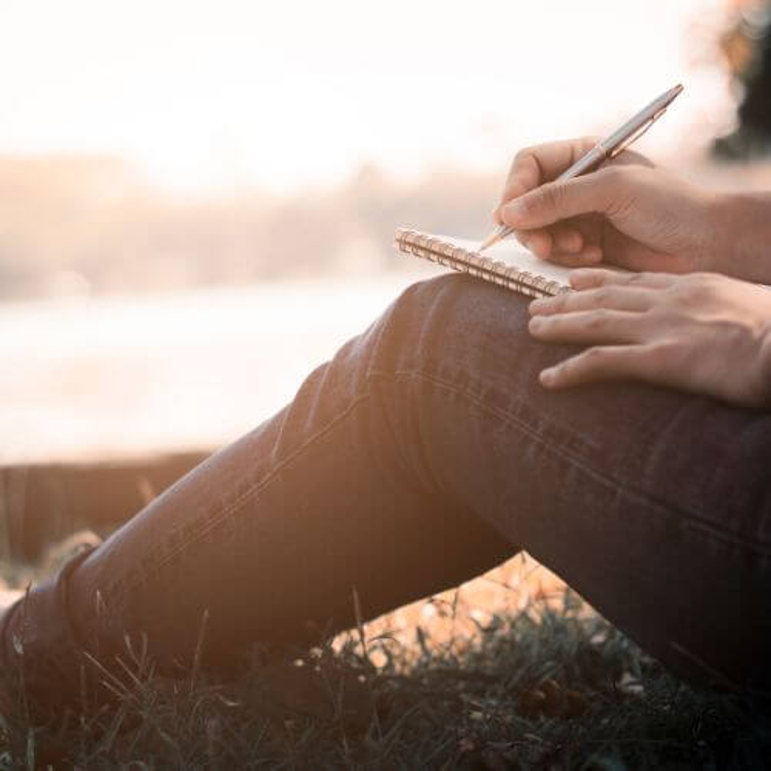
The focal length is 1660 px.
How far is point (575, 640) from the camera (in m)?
1.05
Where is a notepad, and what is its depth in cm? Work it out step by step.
Pixel: (489, 262)
Edges: (395, 236), (569, 286)
Span in the image = sqrt((569 - 395)^2 + (286 - 236)^2) = 181 px
Real span: about 8.8 cm
Depth = focal length * real span / span in the image = 1660 * 8.8 / 181 = 80.7 cm
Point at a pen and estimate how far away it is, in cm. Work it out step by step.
Pixel: (606, 148)
Edges: (480, 249), (682, 88)
Span in the image = sqrt((682 - 480)^2 + (249 - 88)^2) = 258 px
Real span: about 14.0 cm
Depth = focal length * real span / span in the image = 1660 * 14.0 / 258 = 90.1 cm
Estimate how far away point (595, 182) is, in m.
0.86
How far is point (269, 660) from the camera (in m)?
0.93
